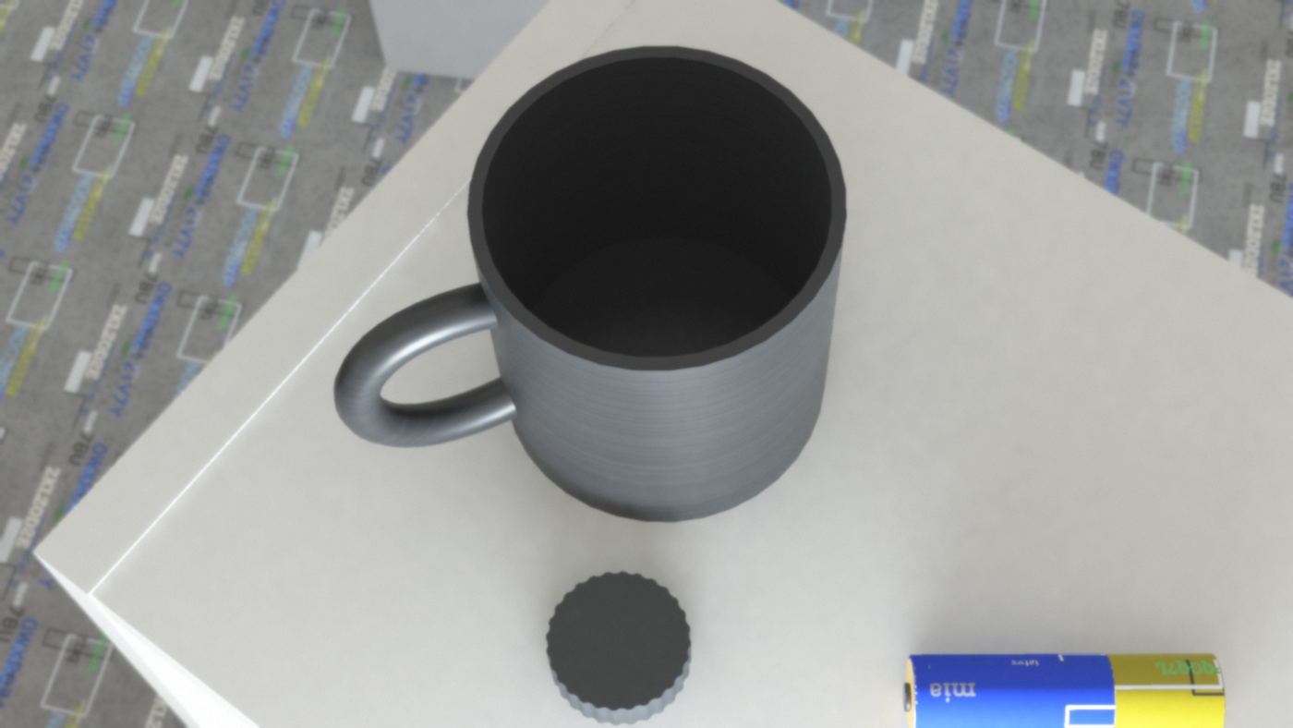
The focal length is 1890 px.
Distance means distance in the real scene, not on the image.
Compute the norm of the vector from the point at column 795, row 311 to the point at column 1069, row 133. 184.1 cm.
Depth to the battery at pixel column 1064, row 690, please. 39.8 cm.
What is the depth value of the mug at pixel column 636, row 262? 46.3 cm.
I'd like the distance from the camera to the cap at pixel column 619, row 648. 41.2 cm.
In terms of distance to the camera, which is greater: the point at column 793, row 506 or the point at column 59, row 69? The point at column 59, row 69.
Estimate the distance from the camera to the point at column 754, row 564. 43.2 cm.
